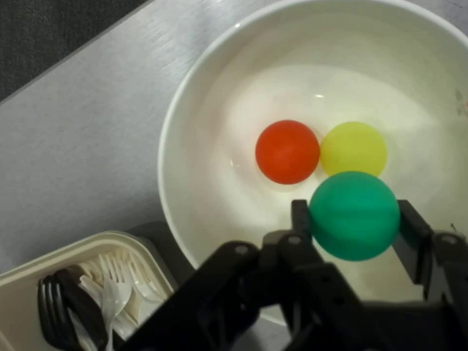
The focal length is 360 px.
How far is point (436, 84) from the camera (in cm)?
19.0
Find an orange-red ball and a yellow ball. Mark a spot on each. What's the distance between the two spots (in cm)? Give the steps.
Orange-red ball: pixel (288, 152), depth ≈ 21.0 cm
Yellow ball: pixel (355, 146), depth ≈ 20.9 cm
Offset in the image plane ≈ 3.9 cm
Depth offset = 21.0 − 20.9 = 0.1 cm
Straight-line distance = √(offset in the image plane² + depth offset²) = √(3.9² + 0.1²) = 3.9 cm
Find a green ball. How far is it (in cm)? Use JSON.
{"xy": [353, 207], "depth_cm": 15.1}
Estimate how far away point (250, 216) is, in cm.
24.2
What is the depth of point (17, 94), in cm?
25.9
